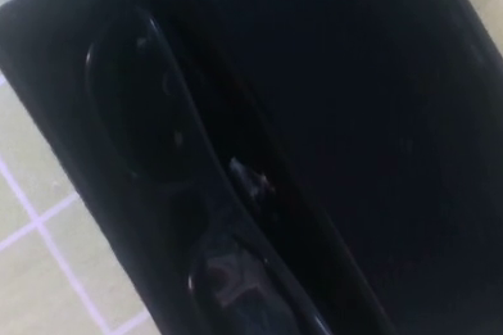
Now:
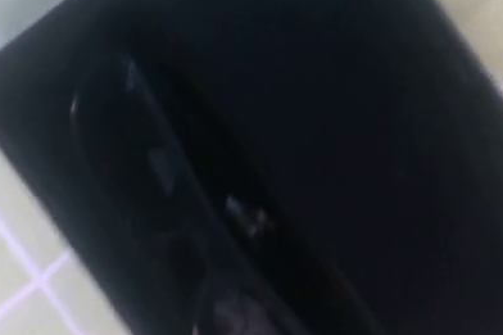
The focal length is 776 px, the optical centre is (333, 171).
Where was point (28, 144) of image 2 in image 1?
[45, 85]
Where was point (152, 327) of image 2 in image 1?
[150, 274]
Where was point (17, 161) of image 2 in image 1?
[32, 100]
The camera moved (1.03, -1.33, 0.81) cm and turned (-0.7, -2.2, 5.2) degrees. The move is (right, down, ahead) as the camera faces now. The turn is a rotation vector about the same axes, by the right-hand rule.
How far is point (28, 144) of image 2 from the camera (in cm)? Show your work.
In image 1: (45, 85)
Lens distortion: small
Without the rotation = (45, 85) rotated by (0.7, 2.2, -5.2) degrees = (71, 101)
Parallax in x = 71 - 28 = 43 px
Pixels from centre = 71 - 333 = -262 px
Depth = (focal length * move right - pixels from centre * move ahead) / parallax = (776 * 1.03 - (-262) * 0.81) / 43 = (799.28 - (-212.22)) / 43 = 1011.5 / 43 = 23.5 cm
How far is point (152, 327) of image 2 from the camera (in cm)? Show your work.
In image 1: (150, 274)
Lens distortion: small
Without the rotation = (150, 274) rotated by (0.7, 2.2, -5.2) degrees = (191, 278)
Parallax in y = 278 - 327 = -49 px
Pixels from centre = 278 - 171 = 107 px
Depth = (focal length * move down - pixels from centre * move ahead) / parallax = (776 * (-1.33) - 107 * 0.81) / (-49) = (-1032.08 - 86.67) / (-49) = -1118.75 / (-49) = 22.8 cm
